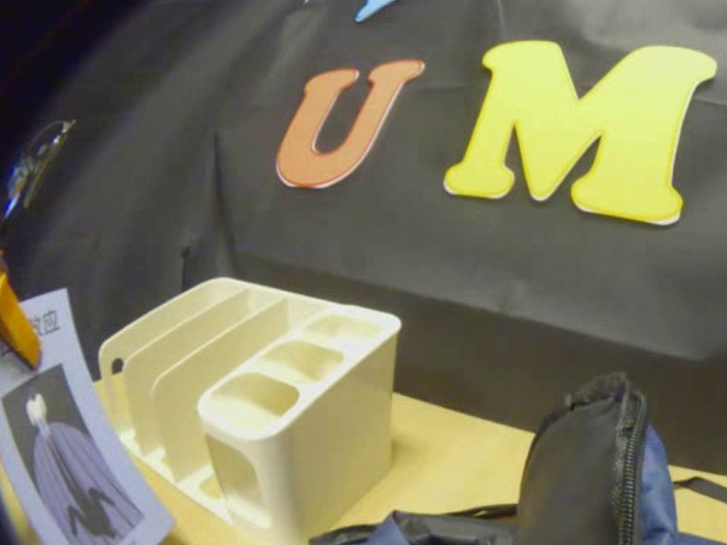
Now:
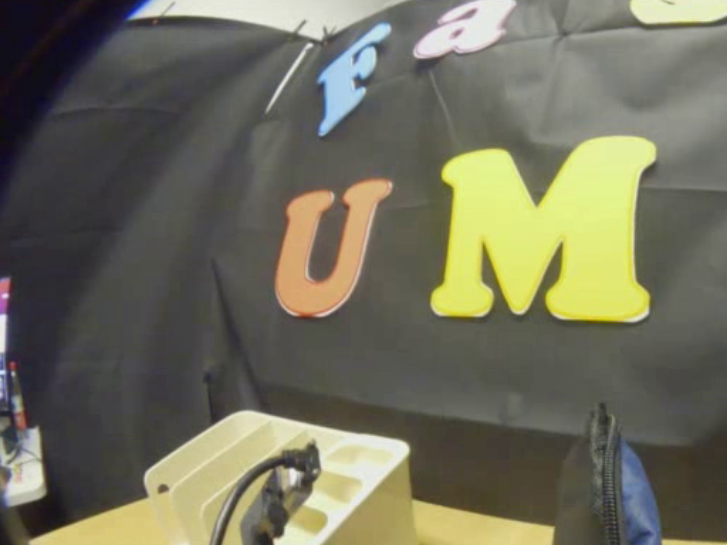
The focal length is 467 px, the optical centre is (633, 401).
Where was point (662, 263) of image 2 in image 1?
[702, 172]
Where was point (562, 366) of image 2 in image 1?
[577, 259]
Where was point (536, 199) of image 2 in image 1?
[580, 92]
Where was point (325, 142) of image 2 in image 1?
[361, 27]
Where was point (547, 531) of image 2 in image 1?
[527, 442]
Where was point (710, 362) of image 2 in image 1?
out of view
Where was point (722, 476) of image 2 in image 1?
[719, 400]
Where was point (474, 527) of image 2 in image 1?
[452, 425]
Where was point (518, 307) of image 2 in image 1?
[540, 193]
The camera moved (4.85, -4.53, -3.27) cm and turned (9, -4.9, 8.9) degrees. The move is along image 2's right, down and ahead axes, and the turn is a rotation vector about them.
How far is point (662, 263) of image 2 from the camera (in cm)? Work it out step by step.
Match in image 1: (702, 172)
Lens distortion: too large to triangulate
Estimated depth ≈ 58.3 cm
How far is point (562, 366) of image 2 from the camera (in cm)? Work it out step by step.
Match in image 1: (577, 259)
Lens distortion: too large to triangulate
Estimated depth ≈ 63.3 cm
